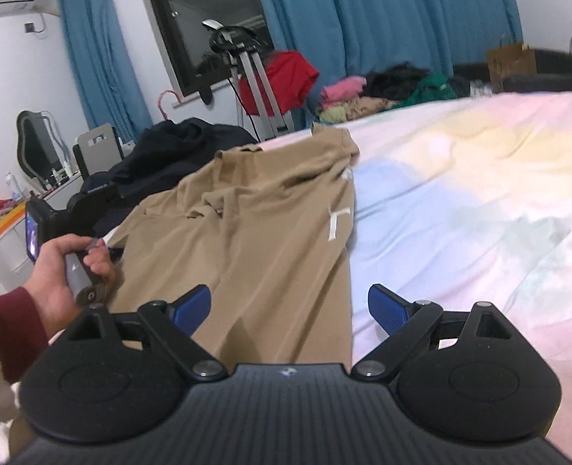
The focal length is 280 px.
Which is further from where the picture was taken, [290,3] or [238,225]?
[290,3]

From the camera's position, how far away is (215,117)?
173.1 cm

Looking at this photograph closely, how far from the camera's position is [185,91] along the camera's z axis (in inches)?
67.61

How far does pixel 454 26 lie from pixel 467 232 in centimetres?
172.0

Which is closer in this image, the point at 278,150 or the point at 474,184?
the point at 474,184

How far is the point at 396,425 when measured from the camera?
0.134ft

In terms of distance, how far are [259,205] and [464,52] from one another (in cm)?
175.0

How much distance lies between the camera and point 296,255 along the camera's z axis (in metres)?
0.223

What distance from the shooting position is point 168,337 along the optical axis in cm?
6.7

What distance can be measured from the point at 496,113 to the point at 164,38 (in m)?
2.106

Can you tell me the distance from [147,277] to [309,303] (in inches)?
7.55

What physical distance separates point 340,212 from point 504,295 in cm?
16.7

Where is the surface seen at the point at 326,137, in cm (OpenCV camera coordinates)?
(5.5, -12.8, 35.9)

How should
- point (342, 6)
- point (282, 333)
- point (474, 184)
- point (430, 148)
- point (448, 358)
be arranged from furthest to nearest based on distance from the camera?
point (342, 6) > point (430, 148) > point (474, 184) > point (282, 333) > point (448, 358)

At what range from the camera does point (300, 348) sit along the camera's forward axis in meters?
0.172

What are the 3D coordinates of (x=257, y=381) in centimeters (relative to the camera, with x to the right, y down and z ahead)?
(-0.6, 3.2, 5.3)

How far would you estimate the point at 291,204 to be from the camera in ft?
0.991

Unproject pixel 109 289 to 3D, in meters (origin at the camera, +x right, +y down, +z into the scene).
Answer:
(-0.210, 0.069, 0.279)

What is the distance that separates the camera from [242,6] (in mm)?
1404

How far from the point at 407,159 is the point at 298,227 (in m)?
0.189

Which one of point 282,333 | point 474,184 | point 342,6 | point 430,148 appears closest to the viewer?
point 282,333

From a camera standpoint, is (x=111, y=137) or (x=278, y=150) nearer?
(x=278, y=150)

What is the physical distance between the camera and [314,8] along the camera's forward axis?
1127mm
